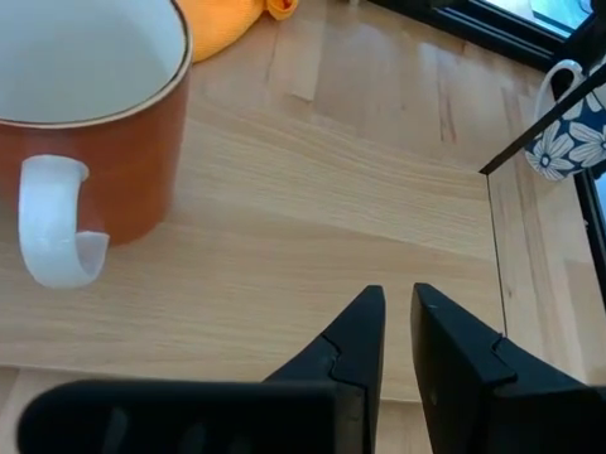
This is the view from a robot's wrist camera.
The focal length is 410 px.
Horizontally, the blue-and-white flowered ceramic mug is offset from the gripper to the right.
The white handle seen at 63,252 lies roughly 4.4 in from the fingertips.
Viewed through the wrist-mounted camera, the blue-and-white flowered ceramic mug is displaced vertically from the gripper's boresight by 0.4 in up.
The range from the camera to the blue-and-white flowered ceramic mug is 16.0 in.
